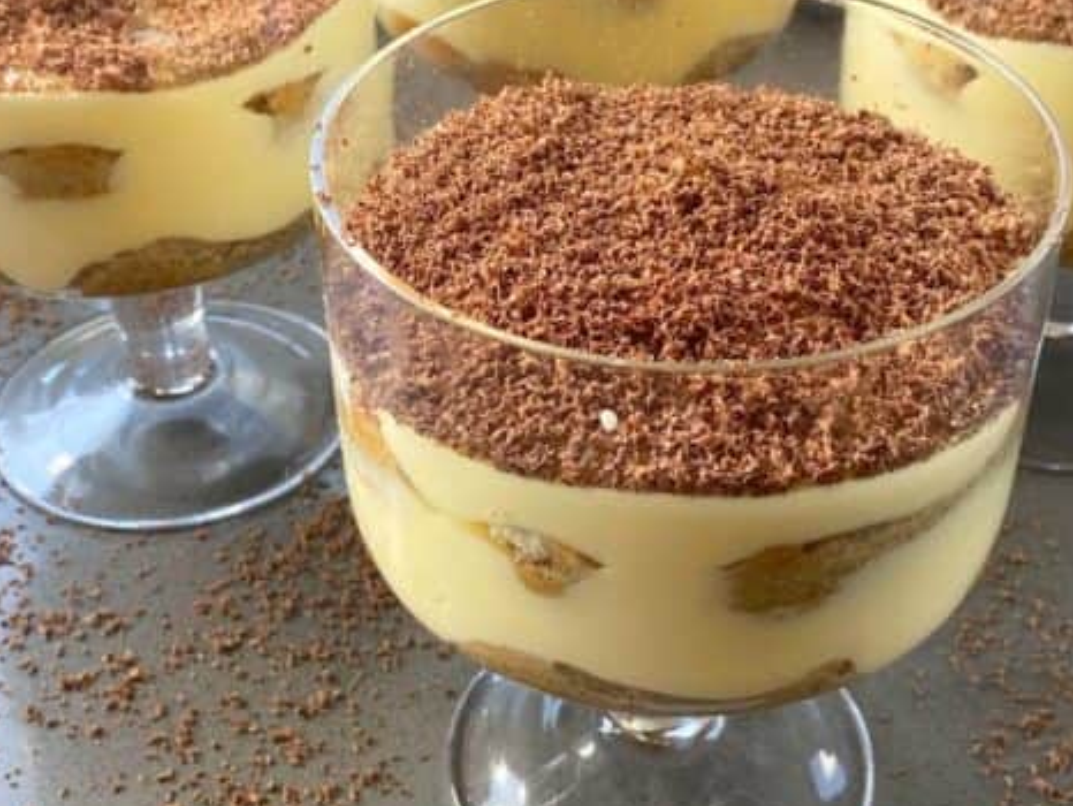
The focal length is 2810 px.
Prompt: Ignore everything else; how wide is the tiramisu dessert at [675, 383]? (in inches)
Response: About 4 in across.

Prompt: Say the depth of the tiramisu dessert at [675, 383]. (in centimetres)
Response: About 36 cm from the camera.

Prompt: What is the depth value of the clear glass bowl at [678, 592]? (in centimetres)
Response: 38 cm.

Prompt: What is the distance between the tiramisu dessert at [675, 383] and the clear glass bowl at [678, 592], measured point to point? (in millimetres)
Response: My estimate is 34 mm.

